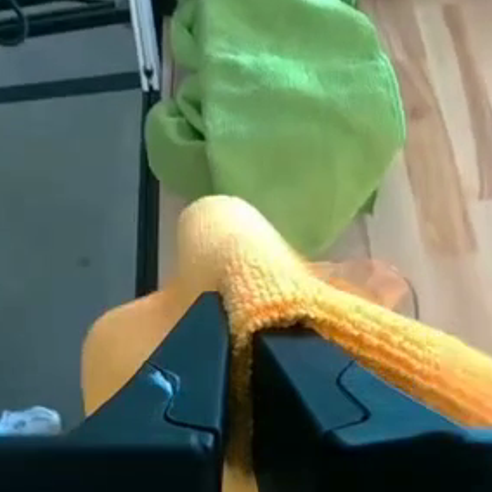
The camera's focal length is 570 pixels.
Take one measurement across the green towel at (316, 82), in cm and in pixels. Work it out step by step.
Actual span ~ 19.1 cm
Opposite edges: (173, 53), (399, 100)
Apparent span = sqrt((399 - 173)**2 + (100 - 53)**2) = 231 px
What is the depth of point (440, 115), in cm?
53.5
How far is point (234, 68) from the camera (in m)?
0.43
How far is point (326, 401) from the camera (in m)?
0.07
